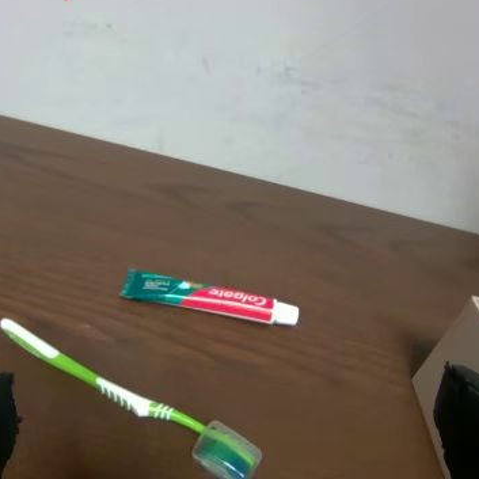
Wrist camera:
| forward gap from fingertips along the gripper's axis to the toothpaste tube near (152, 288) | 0.235 m |
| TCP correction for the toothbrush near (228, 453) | right by 0.007 m / down by 0.151 m |
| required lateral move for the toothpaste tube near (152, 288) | left |
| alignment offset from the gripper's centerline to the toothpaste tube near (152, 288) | left by 0.053 m / down by 0.126 m |
